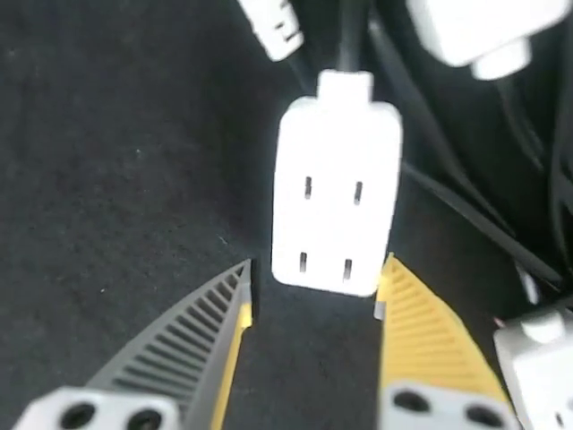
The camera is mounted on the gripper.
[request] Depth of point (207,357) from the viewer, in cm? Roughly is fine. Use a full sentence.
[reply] The estimated depth of point (207,357) from the camera is 9 centimeters.
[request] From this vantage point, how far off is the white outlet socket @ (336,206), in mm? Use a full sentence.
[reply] The white outlet socket @ (336,206) appears at a camera distance of 105 millimeters.
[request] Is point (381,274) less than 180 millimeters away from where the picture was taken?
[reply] Yes.
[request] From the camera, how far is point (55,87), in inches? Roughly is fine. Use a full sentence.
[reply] The range from the camera to point (55,87) is 4 inches.
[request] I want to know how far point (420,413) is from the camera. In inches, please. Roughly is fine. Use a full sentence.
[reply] In camera coordinates, point (420,413) has a depth of 3 inches.
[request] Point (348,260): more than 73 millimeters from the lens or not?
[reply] Yes.
